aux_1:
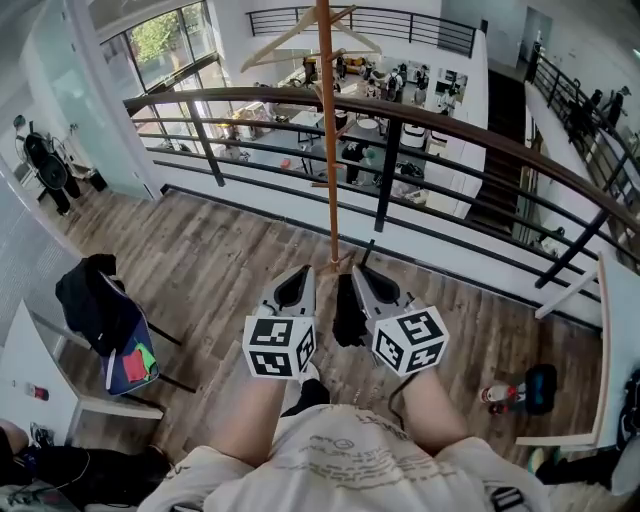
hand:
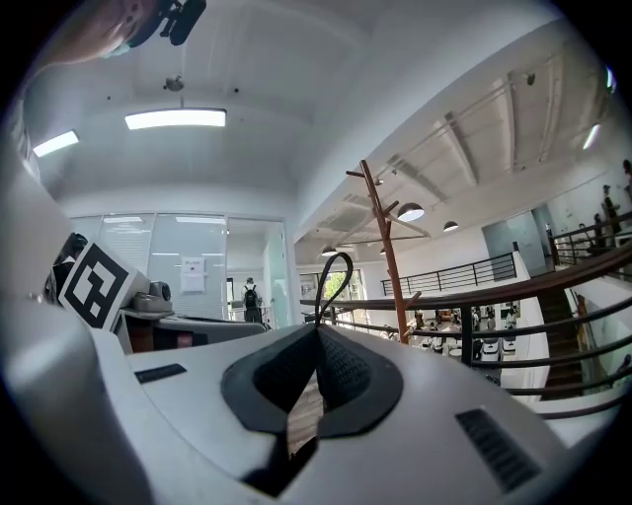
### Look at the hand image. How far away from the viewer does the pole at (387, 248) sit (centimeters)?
It's 57 cm away.

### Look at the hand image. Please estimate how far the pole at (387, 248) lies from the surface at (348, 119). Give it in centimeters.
It comes to 164 cm.

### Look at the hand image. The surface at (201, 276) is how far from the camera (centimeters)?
I'd estimate 179 cm.

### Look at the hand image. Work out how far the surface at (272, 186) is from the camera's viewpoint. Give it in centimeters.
About 257 cm.

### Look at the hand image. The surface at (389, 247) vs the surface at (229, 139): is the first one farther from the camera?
No

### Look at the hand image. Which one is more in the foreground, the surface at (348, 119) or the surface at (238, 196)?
The surface at (348, 119) is closest.

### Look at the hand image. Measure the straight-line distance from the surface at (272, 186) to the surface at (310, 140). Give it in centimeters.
Best guess: 106 cm.

